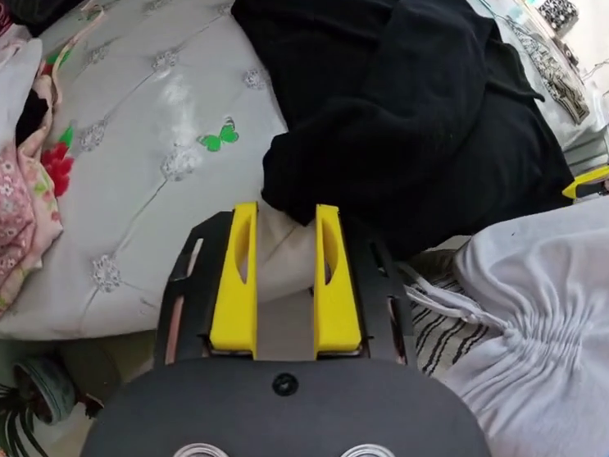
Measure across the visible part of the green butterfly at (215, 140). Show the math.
Physical size ~ 3.3 cm
Endpoints: (205, 148), (235, 127)
Size in the image = sqrt((235 - 205)**2 + (148 - 127)**2) = 37 px
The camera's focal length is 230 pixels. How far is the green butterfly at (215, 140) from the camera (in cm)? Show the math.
Depth = focal length * physical size / size in the image = 230 * 3.3 / 37 = 20.5 cm
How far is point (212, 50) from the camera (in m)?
0.221
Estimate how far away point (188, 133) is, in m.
0.197
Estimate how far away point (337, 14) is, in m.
0.229
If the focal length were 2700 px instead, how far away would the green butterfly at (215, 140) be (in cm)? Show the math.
Depth = focal length * physical size / size in the image = 2700 * 3.3 / 37 = 240.8 cm
